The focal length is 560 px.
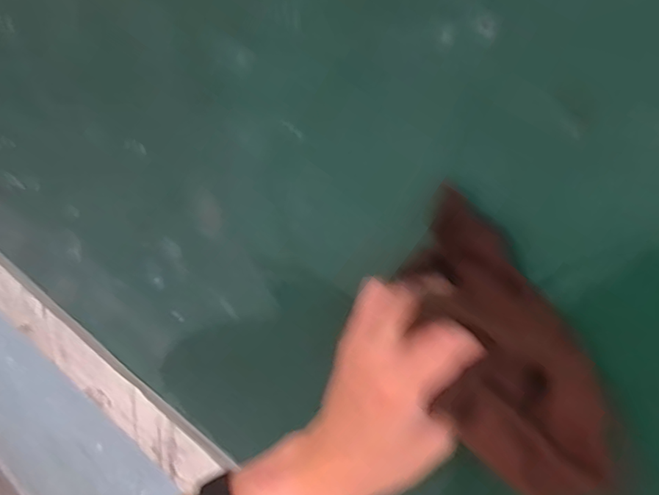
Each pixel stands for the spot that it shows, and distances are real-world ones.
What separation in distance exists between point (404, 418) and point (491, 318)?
0.248 ft

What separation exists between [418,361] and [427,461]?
67 millimetres

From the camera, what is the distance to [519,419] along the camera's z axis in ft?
1.004

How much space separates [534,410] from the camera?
304mm

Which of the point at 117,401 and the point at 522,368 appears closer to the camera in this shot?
the point at 522,368

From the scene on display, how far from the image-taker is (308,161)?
484 mm

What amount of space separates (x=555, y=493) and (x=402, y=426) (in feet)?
0.293

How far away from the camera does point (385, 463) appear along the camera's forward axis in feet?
1.095

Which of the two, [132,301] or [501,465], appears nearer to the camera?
[501,465]

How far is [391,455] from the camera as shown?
33.1cm

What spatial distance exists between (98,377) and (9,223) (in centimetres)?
27.5

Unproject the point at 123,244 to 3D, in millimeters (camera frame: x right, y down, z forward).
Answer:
(-233, -3, 628)

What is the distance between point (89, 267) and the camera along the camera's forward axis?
0.694 m

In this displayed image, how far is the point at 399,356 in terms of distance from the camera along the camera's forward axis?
0.323 meters

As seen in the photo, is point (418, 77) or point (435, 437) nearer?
point (435, 437)

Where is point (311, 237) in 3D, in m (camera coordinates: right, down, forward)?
(-0.018, -0.009, 0.542)

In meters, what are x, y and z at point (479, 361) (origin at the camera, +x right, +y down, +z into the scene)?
(0.079, 0.060, 0.300)

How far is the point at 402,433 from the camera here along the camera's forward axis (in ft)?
1.066

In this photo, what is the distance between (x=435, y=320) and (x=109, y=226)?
1.509ft

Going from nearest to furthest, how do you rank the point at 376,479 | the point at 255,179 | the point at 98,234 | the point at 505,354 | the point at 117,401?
the point at 505,354, the point at 376,479, the point at 255,179, the point at 98,234, the point at 117,401

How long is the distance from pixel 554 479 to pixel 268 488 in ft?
0.548

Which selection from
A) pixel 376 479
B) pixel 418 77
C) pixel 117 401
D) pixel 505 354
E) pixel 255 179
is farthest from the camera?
pixel 117 401

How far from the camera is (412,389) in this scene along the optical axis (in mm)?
316
